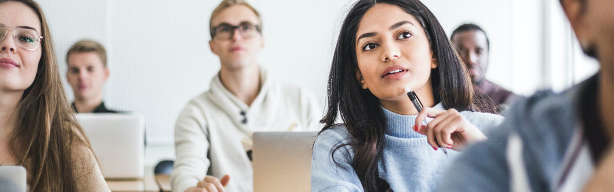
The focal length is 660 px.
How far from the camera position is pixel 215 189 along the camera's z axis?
7.54 ft

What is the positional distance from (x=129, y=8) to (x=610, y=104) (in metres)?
4.92

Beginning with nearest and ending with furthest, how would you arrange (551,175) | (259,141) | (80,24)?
(551,175), (259,141), (80,24)

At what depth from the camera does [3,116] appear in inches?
63.8

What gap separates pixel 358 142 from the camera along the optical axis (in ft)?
5.36

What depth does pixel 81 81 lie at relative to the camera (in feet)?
13.6

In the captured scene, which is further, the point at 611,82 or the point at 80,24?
the point at 80,24

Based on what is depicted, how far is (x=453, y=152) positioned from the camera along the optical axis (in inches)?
65.7

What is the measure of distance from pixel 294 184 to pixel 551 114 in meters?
1.50

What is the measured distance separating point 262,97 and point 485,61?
52.7 inches

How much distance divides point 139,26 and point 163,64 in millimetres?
355

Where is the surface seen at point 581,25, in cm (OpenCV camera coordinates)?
(28, -7, 68)

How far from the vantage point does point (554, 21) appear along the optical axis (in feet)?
18.6

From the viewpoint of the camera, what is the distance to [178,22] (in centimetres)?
524

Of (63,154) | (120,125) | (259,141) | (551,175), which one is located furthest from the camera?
(120,125)

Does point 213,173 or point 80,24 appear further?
point 80,24

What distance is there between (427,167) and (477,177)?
97 cm

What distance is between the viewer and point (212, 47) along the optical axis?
136 inches

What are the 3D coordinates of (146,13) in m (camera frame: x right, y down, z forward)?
(-1.27, -0.65, 5.20)

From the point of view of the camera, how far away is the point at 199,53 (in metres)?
5.27

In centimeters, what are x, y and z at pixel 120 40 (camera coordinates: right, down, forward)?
(-147, -43, 517)

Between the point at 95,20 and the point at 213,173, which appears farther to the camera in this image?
the point at 95,20

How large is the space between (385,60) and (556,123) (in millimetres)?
1013
